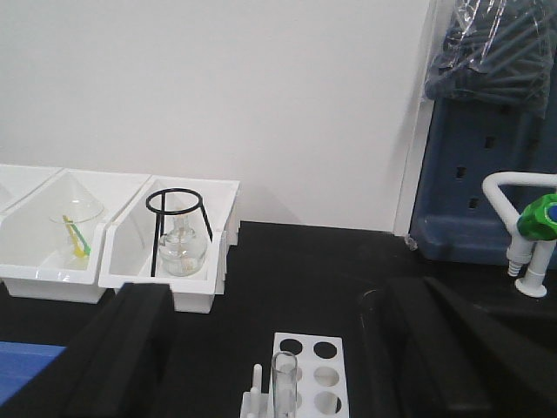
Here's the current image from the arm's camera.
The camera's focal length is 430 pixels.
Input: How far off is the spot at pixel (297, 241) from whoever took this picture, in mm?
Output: 777 millimeters
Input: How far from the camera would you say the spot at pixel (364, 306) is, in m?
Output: 0.626 meters
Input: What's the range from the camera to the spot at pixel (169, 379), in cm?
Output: 50.0 centimeters
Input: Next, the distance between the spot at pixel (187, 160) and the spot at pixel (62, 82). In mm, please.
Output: 249 millimeters
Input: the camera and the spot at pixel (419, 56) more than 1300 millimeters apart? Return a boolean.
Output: false
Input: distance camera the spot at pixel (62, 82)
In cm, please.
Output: 75.0 centimeters
